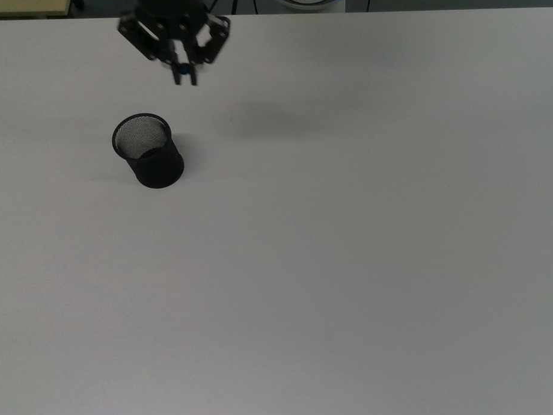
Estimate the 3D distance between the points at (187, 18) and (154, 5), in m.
0.051
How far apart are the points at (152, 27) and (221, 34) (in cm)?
8.1
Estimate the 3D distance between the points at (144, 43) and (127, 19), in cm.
3.3
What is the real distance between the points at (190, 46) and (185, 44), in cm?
0.6
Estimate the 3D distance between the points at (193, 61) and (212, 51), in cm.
3.1
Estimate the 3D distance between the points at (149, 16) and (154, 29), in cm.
1.8
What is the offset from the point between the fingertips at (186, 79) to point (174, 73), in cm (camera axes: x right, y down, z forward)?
-0.8, -0.3, -2.4
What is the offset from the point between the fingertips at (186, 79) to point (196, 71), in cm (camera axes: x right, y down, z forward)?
1.9, -0.5, -2.0
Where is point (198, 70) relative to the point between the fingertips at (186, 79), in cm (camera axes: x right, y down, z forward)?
2.2, -0.7, -2.1
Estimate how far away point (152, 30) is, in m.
0.641
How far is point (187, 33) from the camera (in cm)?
63.6
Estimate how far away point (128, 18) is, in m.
0.632
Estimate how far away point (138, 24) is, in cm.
64.0
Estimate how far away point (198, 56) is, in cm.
68.2
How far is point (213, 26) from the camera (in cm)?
64.6
